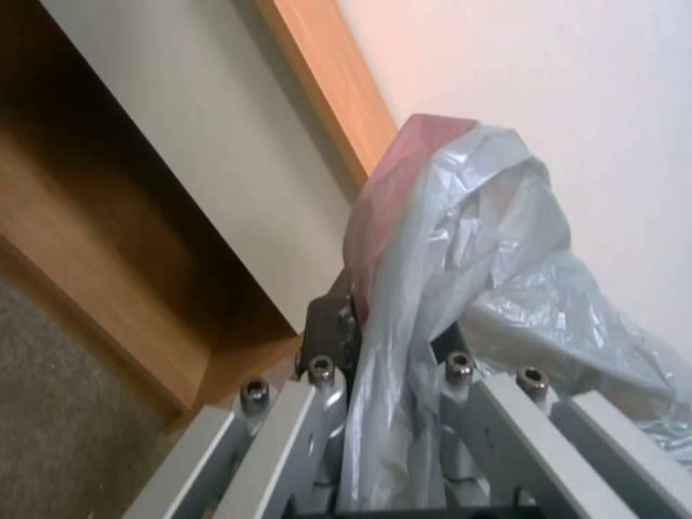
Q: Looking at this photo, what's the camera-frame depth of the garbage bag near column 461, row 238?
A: 4.8 inches
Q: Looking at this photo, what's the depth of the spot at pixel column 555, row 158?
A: 24.3 inches
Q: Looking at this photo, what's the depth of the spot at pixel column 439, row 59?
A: 22.6 inches
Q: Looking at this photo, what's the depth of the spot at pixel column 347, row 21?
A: 22.0 inches
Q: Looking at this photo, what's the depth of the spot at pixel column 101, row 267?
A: 18.4 inches
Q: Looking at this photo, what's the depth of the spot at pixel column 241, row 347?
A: 20.7 inches
